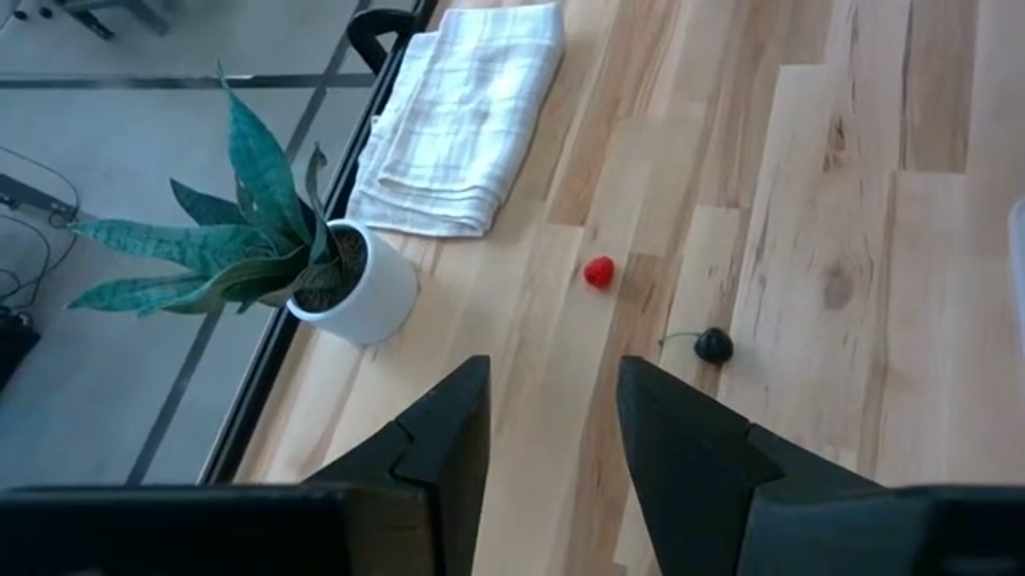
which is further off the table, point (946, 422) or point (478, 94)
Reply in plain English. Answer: The one that's higher is point (478, 94).
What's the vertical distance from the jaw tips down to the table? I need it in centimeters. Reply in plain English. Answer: The fingertips are 29.1cm off the table.
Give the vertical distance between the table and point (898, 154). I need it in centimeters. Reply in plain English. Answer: Point (898, 154) is 0.0cm above the table.
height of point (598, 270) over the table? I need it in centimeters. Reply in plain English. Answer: Point (598, 270) is 1.6cm above the table.
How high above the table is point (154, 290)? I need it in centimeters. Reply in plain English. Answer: Point (154, 290) is 17.7cm above the table.
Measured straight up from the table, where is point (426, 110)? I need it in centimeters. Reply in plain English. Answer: Measured up from the table, point (426, 110) is at 2.4cm.
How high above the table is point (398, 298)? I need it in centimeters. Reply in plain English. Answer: Point (398, 298) is 2.5cm above the table.
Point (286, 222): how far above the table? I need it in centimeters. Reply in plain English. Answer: Relative to the table, the height of point (286, 222) is 13.5cm.
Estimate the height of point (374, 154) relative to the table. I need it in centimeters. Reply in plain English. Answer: Relative to the table, the height of point (374, 154) is 2.2cm.
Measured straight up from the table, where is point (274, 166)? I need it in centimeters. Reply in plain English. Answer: Point (274, 166) is 16.3cm above the table.
